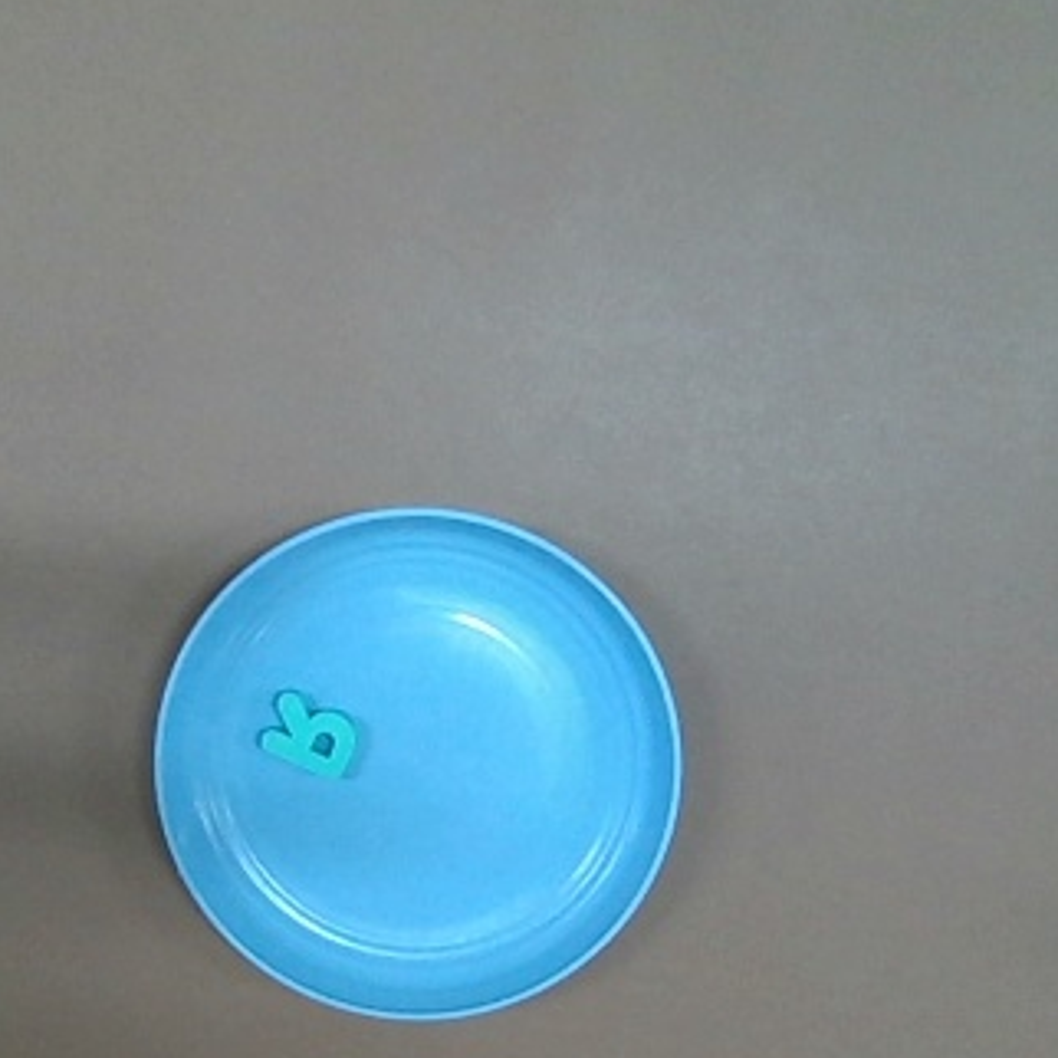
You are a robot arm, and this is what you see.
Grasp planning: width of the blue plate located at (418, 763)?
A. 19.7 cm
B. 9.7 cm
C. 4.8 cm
A
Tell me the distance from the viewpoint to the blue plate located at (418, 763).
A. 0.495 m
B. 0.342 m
A
